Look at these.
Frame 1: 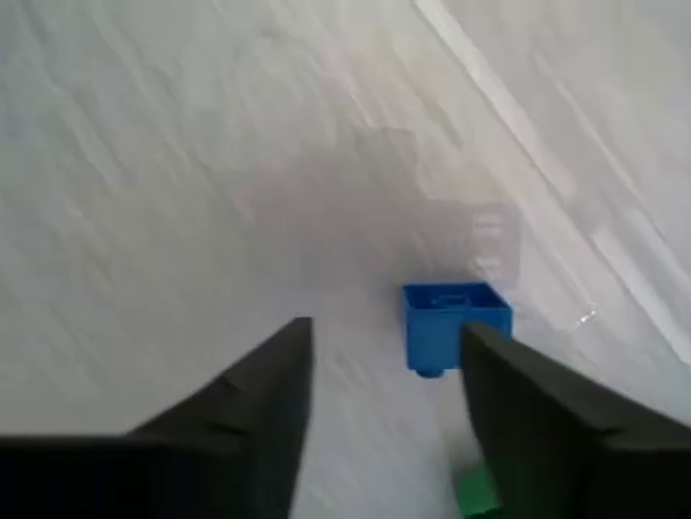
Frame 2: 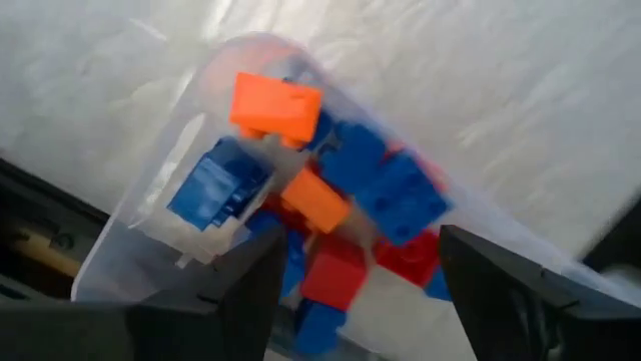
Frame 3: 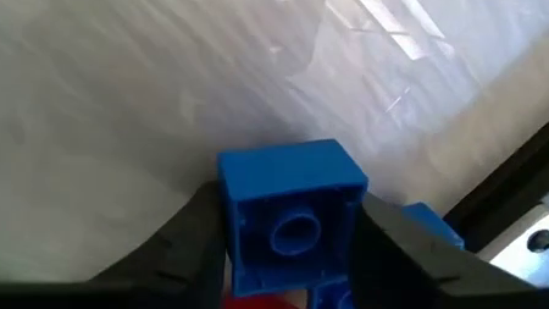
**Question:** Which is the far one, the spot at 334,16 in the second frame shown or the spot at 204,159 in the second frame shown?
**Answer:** spot at 334,16 in the second frame shown

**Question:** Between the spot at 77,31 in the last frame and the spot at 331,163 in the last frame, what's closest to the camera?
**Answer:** spot at 77,31 in the last frame

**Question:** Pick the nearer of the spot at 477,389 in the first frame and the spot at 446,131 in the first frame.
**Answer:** spot at 477,389 in the first frame

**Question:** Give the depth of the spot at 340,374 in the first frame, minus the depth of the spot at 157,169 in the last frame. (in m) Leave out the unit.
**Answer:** 0.084

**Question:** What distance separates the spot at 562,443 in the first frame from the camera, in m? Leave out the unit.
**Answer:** 0.066

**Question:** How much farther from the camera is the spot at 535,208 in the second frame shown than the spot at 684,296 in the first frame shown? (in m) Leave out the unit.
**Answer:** 0.038

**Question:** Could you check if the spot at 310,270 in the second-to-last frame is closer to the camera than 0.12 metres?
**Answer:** no

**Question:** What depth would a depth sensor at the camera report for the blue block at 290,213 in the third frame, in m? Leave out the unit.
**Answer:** 0.095

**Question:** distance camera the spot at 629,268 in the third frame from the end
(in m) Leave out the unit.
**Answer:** 0.169

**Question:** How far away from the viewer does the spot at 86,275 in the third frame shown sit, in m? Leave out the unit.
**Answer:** 0.110

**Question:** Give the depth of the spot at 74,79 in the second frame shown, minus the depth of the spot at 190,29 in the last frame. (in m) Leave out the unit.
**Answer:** 0.095

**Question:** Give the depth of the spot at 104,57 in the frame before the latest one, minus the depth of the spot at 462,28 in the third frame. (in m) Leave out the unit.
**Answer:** 0.068

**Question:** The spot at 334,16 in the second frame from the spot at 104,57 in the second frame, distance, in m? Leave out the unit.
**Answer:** 0.127

